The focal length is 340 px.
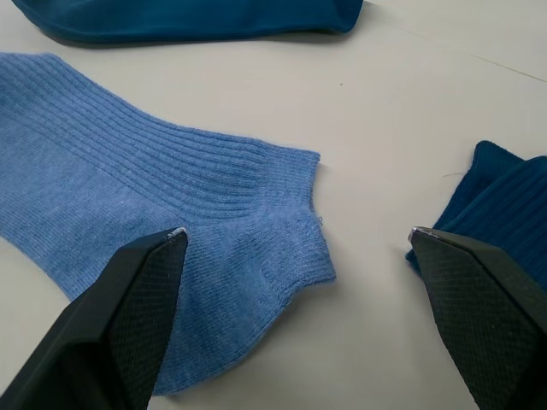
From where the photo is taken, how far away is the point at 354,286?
0.367ft

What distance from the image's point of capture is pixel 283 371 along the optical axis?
0.313 feet

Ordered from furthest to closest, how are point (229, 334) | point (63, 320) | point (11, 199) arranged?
point (11, 199)
point (229, 334)
point (63, 320)

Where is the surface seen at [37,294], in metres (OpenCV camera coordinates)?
(-0.077, 0.028, 0.108)

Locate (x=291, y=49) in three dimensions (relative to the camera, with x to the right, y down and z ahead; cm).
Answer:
(0.9, -9.4, 20.1)

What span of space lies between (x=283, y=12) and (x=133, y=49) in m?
0.09

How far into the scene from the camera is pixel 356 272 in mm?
115

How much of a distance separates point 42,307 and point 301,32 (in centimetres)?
19.9

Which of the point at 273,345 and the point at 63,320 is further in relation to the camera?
the point at 273,345

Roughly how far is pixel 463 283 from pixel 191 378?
7.2 centimetres

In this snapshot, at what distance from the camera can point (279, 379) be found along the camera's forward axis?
0.309 feet

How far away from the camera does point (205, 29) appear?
19.9cm

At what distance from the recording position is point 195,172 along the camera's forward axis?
0.13 m

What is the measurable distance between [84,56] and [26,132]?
0.231 ft

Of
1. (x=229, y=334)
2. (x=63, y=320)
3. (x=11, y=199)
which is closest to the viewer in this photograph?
(x=63, y=320)

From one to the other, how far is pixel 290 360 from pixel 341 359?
1.5cm

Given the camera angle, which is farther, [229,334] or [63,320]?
[229,334]

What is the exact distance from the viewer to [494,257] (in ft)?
0.24

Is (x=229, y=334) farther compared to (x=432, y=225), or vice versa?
(x=432, y=225)

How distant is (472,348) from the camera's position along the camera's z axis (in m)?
0.07

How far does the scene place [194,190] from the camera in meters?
0.12

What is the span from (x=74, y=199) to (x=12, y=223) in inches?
0.82

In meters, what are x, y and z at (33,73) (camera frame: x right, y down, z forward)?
(-0.114, -0.062, 0.155)
